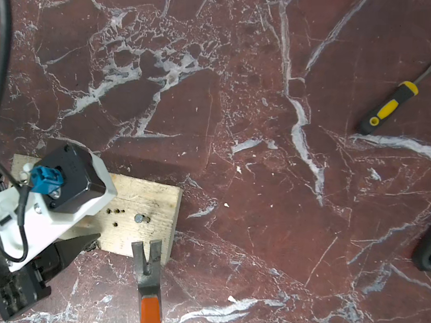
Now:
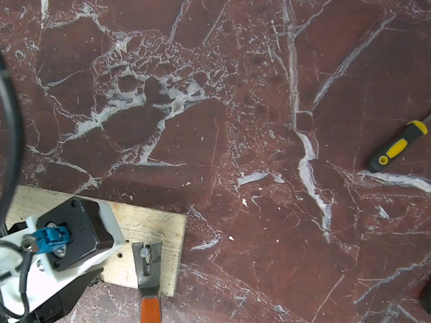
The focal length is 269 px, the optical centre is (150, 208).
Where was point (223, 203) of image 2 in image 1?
[218, 171]
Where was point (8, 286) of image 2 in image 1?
[8, 232]
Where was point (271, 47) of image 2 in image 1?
[263, 16]
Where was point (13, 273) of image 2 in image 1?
[12, 216]
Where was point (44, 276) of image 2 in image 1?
[41, 218]
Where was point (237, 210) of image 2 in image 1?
[232, 177]
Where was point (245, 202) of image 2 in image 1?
[239, 169]
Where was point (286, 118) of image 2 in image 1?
[278, 86]
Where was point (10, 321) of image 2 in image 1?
[11, 269]
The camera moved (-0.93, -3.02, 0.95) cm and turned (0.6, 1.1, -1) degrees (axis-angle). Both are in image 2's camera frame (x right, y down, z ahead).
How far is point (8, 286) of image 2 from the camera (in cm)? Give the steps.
Same point in image 1: (8, 232)
Lens distortion: small, but non-square pixels can throw off triangulation
Estimated depth ≈ 17.1 cm
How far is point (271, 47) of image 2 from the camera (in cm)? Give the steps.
Same point in image 1: (263, 16)
Lens distortion: small, but non-square pixels can throw off triangulation
Estimated depth ≈ 30.1 cm
